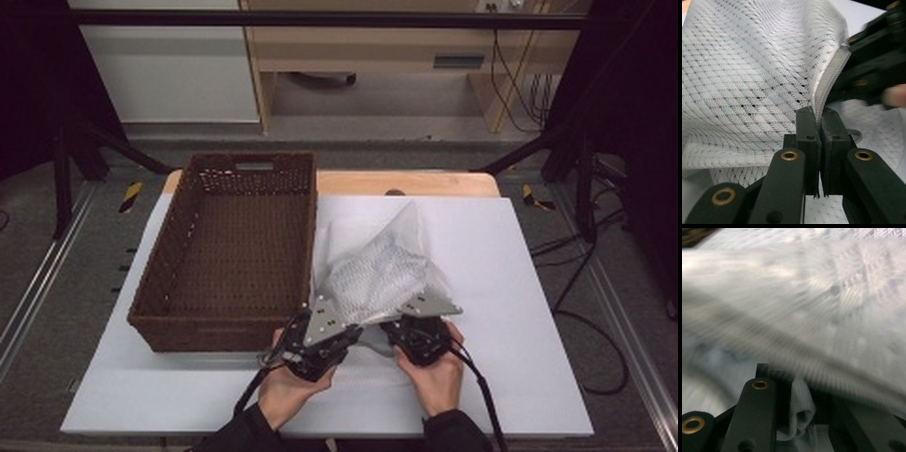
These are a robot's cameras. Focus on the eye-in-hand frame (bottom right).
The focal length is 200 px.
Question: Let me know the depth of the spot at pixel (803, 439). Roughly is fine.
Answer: 8 cm

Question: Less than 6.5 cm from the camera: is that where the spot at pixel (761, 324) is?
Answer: nope

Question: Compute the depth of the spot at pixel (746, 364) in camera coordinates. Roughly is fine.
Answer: 10 cm

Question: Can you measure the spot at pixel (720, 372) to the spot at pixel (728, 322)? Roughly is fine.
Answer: 3 cm

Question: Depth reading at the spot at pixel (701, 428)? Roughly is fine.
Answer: 5 cm

